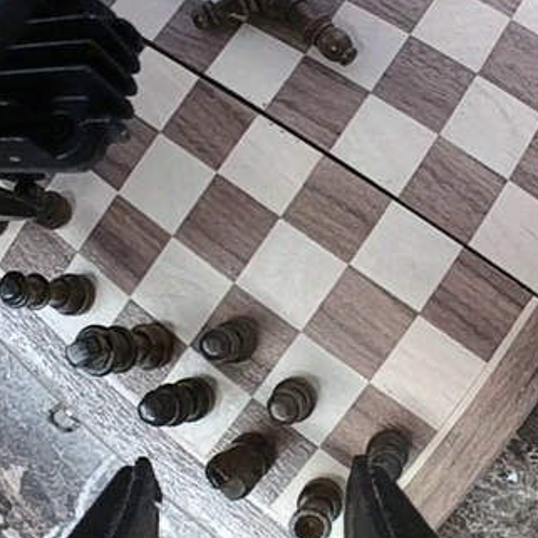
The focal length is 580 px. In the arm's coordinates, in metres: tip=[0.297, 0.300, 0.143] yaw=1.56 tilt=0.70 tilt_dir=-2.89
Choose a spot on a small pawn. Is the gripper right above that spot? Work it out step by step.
Small pawn: at (237, 468)
Where the gripper would land: (315, 415)
Offset right in the image ≈ -0.021 m
Offset up in the image ≈ -0.013 m
Image right, in the arm's axes = (cos(yaw), sin(yaw)) = (cos(1.56), sin(1.56)) = (0.011, 1.000)
Image up, in the arm's axes = (-sin(yaw), cos(yaw)) = (-1.000, 0.011)
Move = offset right × image right + offset up × image up = -0.021 × (0.011, 1.000) + (-0.013) × (-1.000, 0.011) = (0.013, -0.021) m
Target = tip + move = (0.297, 0.300) + (0.013, -0.021) = (0.310, 0.279) m
Length of the move = √(0.013² + (-0.021)²) = 0.025 m
Lined up (within 0.02 m)? 0.025 ≥ 0.02, so no
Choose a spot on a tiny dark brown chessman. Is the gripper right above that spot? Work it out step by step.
Tiny dark brown chessman: at (103, 351)
Where the gripper would land: (315, 415)
Offset right in the image ≈ -0.058 m
Offset up in the image ≈ 0.023 m
Image right, in the arm's axes = (cos(yaw), sin(yaw)) = (cos(1.56), sin(1.56)) = (0.011, 1.000)
Image up, in the arm's axes = (-sin(yaw), cos(yaw)) = (-1.000, 0.011)
Move = offset right × image right + offset up × image up = -0.058 × (0.011, 1.000) + 0.023 × (-1.000, 0.011) = (-0.024, -0.058) m
Target = tip + move = (0.297, 0.300) + (-0.024, -0.058) = (0.273, 0.242) m
Length of the move = √((-0.024)² + (-0.058)²) = 0.063 m
Lined up (within 0.02 m)? 0.063 ≥ 0.02, so no
